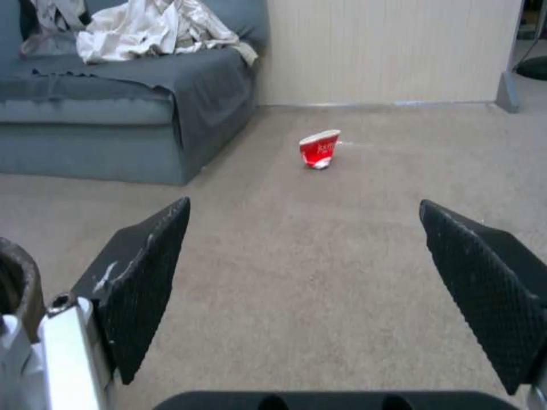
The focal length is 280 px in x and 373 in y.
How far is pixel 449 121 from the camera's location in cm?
116.4

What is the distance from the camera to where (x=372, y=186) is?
836 millimetres

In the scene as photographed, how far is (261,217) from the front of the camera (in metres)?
0.764

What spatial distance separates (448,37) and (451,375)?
1209 millimetres

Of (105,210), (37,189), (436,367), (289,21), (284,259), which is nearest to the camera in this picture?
(436,367)

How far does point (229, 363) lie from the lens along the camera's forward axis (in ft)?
1.493

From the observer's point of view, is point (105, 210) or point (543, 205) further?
point (105, 210)

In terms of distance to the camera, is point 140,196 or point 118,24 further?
point 118,24

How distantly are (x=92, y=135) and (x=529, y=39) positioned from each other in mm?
3227

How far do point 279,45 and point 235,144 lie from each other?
50.4cm

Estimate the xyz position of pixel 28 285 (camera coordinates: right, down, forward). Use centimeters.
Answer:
(-22.2, 5.2, 25.3)

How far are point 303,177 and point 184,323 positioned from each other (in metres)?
0.524

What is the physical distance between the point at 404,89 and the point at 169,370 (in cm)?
134.6

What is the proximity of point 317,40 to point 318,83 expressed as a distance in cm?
15.1

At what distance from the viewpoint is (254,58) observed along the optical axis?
119.4 centimetres

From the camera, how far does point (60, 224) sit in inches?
32.64

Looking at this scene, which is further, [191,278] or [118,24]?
[118,24]

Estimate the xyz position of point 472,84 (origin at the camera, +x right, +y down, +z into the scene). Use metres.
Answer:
(0.919, -0.430, 1.256)

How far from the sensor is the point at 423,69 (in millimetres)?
1277

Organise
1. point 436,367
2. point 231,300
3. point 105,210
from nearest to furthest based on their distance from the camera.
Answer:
point 436,367, point 231,300, point 105,210

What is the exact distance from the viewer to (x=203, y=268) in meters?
0.626

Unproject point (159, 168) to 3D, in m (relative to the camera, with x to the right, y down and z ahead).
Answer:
(-0.371, -0.102, 0.923)

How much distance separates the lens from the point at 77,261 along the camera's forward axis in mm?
697
